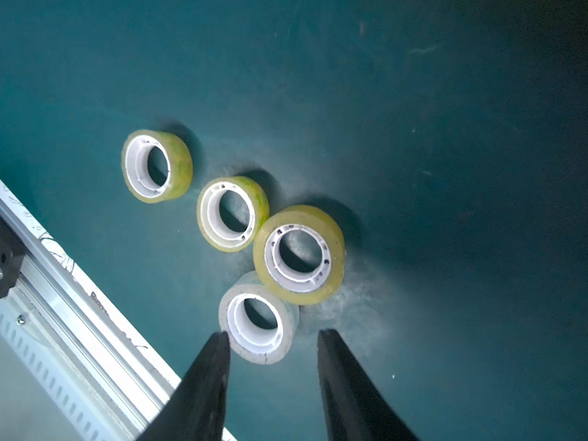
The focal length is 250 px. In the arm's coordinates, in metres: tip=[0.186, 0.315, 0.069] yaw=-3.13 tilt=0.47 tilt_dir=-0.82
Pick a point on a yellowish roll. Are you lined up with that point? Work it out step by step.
Yellowish roll: pixel (301, 288)
Where the gripper would land: (293, 303)
Gap right in the image ≈ 0.004 m
Gap up in the image ≈ 0.008 m
Image right, in the arm's axes = (cos(yaw), sin(yaw)) = (cos(-3.13), sin(-3.13)) = (-1.000, -0.012)
Image up, in the arm's axes = (-sin(yaw), cos(yaw)) = (0.012, -1.000)
Move = gap right × image right + gap up × image up = 0.004 × (-1.000, -0.012) + 0.008 × (0.012, -1.000) = (-0.004, -0.008) m
Target = tip + move = (0.186, 0.315) + (-0.004, -0.008) = (0.182, 0.307) m
Distance to move = √((-0.004)² + (-0.008)²) = 0.009 m
Lined up (within 0.02 m)? 0.009 < 0.02, so yes
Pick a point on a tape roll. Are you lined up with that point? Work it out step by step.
Tape roll: pixel (151, 192)
Where the gripper would land: (293, 303)
Gap right in the image ≈ -0.093 m
Gap up in the image ≈ 0.055 m
Image right, in the arm's axes = (cos(yaw), sin(yaw)) = (cos(-3.13), sin(-3.13)) = (-1.000, -0.012)
Image up, in the arm's axes = (-sin(yaw), cos(yaw)) = (0.012, -1.000)
Move = gap right × image right + gap up × image up = -0.093 × (-1.000, -0.012) + 0.055 × (0.012, -1.000) = (0.094, -0.054) m
Target = tip + move = (0.186, 0.315) + (0.094, -0.054) = (0.280, 0.261) m
Distance to move = √(0.094² + (-0.054)²) = 0.108 m
Lined up (within 0.02 m)? 0.108 ≥ 0.02, so no
